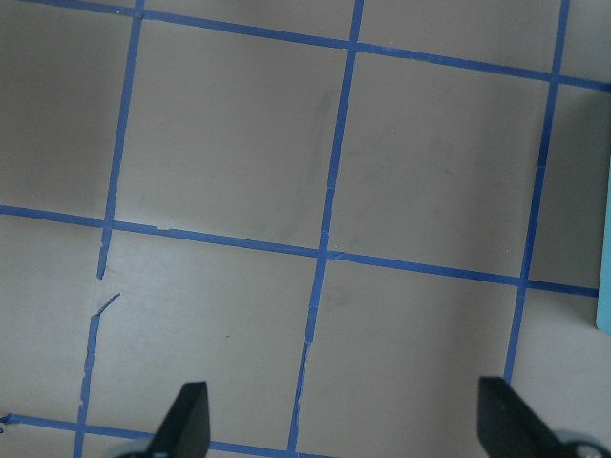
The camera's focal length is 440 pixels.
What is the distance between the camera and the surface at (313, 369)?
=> Around 51.6 centimeters.
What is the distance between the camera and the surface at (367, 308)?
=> Around 51.5 centimeters.
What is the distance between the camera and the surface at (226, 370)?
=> Around 51.4 centimeters.
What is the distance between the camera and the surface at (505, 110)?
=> Around 51.0 centimeters.
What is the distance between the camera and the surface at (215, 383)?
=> Around 51.4 centimeters.
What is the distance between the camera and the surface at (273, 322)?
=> Around 51.3 centimeters.
